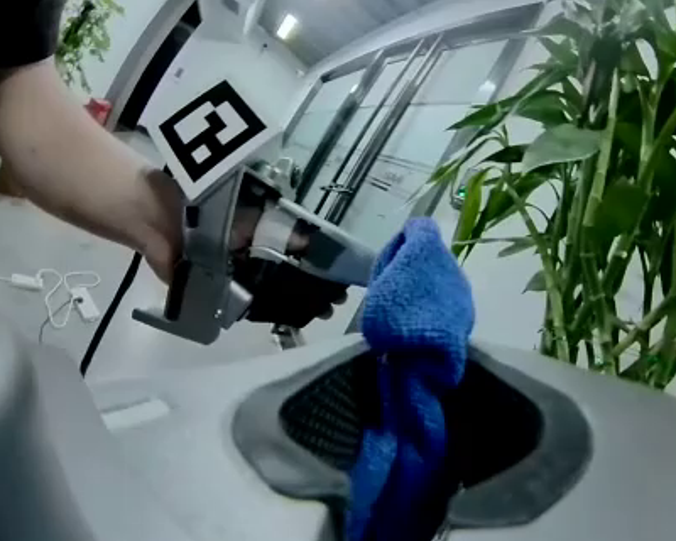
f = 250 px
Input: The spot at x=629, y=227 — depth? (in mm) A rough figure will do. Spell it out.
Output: one hundred forty millimetres
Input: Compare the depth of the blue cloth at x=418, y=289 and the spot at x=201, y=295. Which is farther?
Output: the spot at x=201, y=295
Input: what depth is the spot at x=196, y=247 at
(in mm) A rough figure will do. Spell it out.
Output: one hundred forty-one millimetres
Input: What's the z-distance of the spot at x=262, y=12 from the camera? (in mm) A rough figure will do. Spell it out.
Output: three thousand five hundred sixty millimetres
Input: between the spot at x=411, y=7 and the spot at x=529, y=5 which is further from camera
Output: the spot at x=411, y=7
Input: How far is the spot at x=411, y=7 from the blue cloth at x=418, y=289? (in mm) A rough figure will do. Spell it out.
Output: three thousand four hundred seventy-five millimetres
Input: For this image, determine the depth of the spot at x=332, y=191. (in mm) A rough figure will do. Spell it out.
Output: one thousand eight hundred twenty-five millimetres
